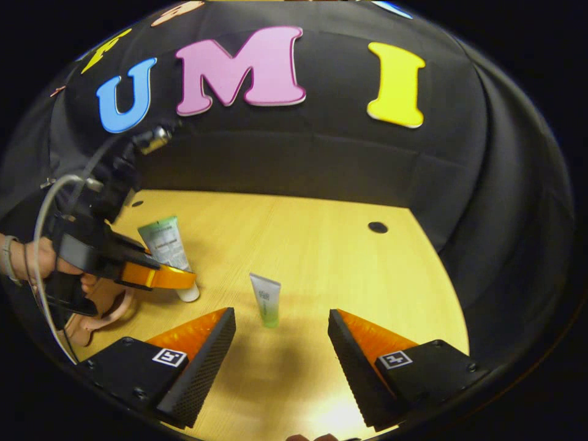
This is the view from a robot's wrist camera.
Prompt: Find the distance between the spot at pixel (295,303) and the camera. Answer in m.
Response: About 0.290 meters.

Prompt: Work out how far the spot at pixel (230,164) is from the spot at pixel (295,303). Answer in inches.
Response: About 19.4 inches.

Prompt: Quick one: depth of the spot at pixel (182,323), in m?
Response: About 0.237 meters.

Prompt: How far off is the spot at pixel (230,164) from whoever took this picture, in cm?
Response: About 57.0 centimeters.

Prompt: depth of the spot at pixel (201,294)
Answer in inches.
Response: About 11.6 inches.

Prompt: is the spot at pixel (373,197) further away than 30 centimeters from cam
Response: Yes.

